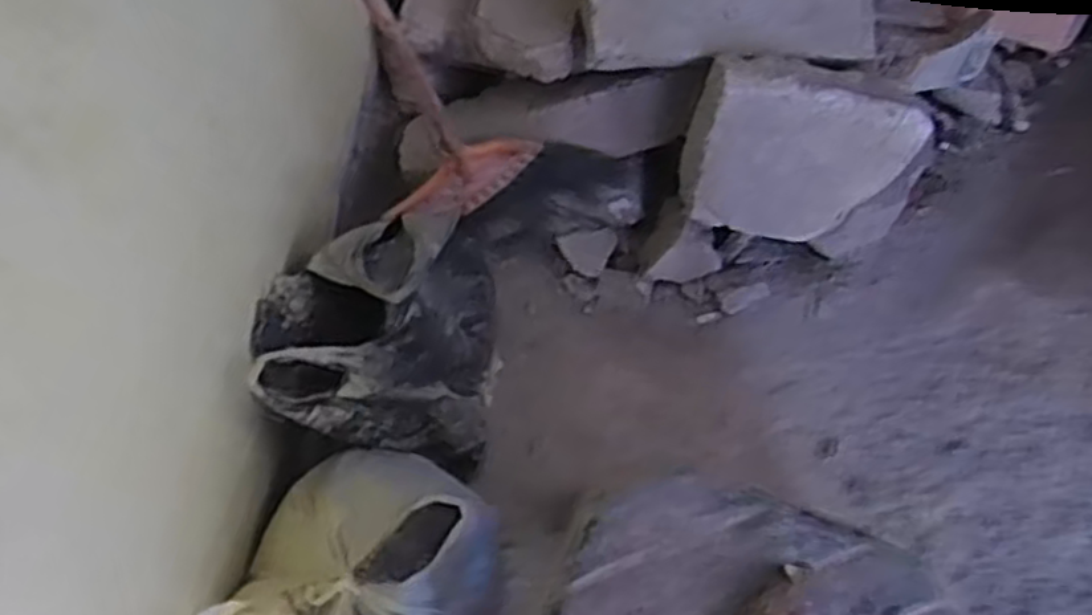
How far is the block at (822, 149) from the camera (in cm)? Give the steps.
Edges: (686, 136), (931, 136)
Actual span ~ 29.3 cm
Span in pixels = 931 - 686 = 245 px
Focal length ~ 970 px
Depth = focal length * actual span / span in pixels = 970 * 29.3 / 245 = 116.0 cm
